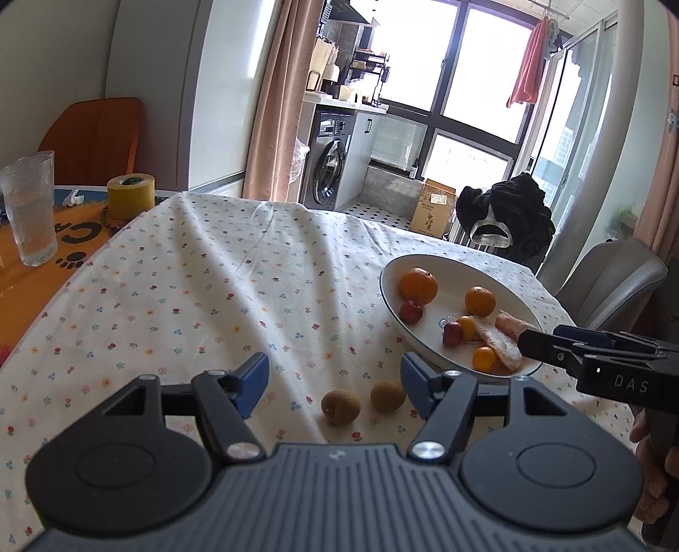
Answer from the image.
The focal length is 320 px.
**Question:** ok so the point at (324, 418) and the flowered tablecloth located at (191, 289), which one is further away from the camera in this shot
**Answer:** the flowered tablecloth located at (191, 289)

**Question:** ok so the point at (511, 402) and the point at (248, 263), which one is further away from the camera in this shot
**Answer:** the point at (248, 263)

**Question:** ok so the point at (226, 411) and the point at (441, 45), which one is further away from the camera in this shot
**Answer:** the point at (441, 45)

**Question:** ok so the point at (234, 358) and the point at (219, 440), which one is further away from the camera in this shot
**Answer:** the point at (234, 358)

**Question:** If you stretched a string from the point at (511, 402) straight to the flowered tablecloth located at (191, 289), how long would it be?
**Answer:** 306 millimetres

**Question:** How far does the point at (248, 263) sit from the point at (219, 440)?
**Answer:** 319 millimetres

